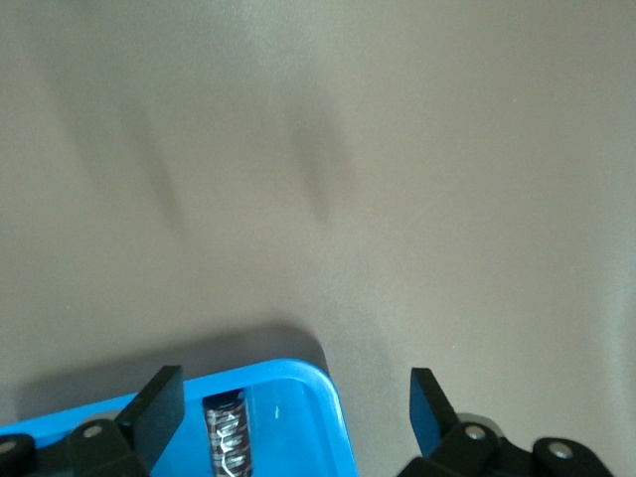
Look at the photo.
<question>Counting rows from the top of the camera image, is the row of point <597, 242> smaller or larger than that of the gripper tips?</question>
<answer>The row number is smaller for point <597, 242>.</answer>
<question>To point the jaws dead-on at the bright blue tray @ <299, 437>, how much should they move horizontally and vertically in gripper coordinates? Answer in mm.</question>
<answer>To center the bright blue tray @ <299, 437> on the tool axis, the gripper moves 6 millimeters to the left and 95 millimeters down.</answer>
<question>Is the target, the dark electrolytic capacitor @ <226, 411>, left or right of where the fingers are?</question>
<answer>Left, no doubt.</answer>
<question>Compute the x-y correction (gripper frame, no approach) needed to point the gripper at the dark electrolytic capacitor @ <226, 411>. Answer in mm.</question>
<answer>The sideways and vertical offset from the gripper's axis to the dark electrolytic capacitor @ <226, 411> is 52 millimeters to the left and 57 millimeters down.</answer>
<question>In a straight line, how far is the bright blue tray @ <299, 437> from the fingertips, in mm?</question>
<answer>Around 150 millimeters, I'd say.</answer>
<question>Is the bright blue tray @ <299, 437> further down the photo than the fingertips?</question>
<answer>Yes.</answer>
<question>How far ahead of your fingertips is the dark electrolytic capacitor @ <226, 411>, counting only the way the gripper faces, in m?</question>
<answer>The dark electrolytic capacitor @ <226, 411> is 0.083 meters ahead.</answer>
